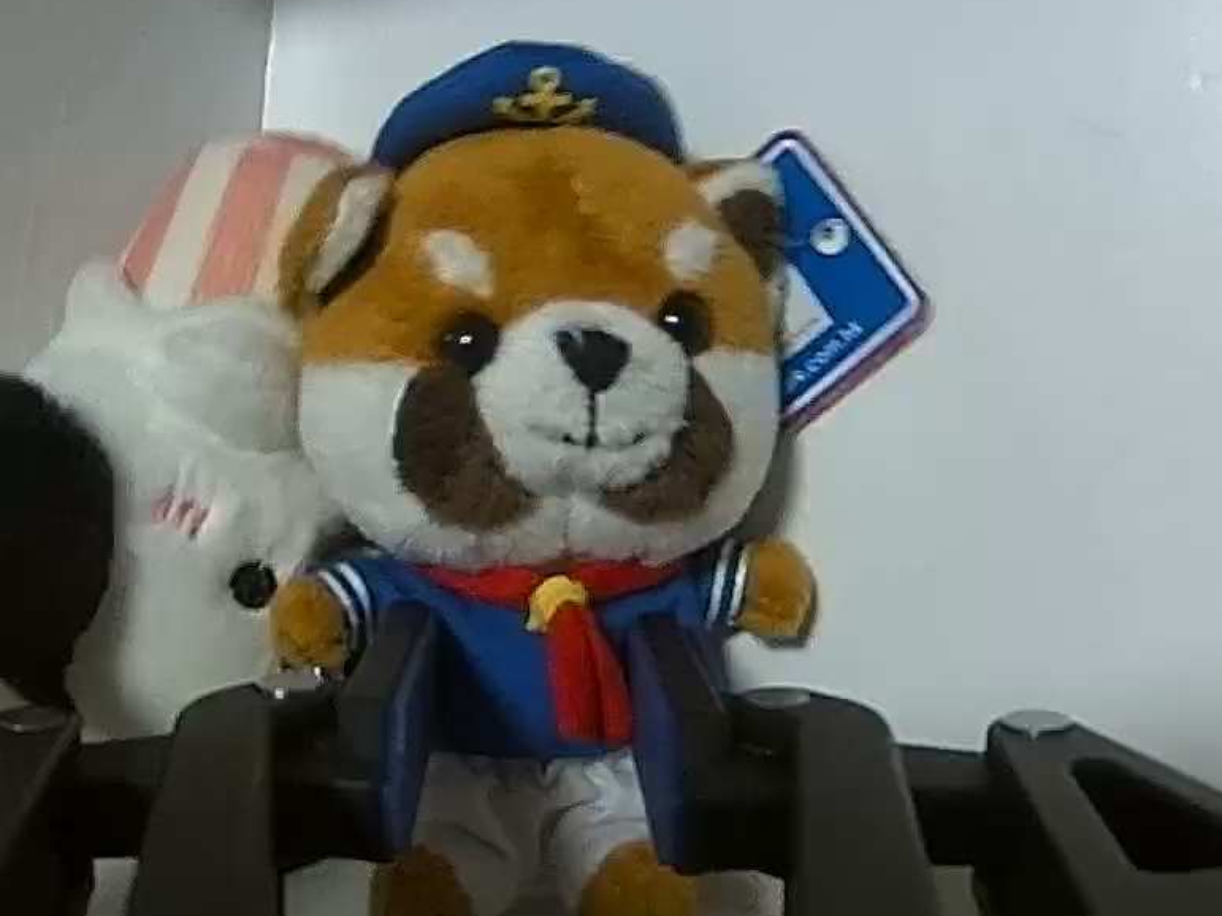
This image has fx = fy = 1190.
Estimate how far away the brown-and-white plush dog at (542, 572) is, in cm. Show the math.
True size ≈ 11.5 cm
Edge pixels: (542, 45), (542, 877)
Size in pixels = 877 − 45 = 832 px
Distance = focal length × true size ÷ size in pixels = 1190 × 11.5 ÷ 832 = 16.4 cm
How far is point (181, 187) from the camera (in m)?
0.204
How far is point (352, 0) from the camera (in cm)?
25.1
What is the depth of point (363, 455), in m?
0.157
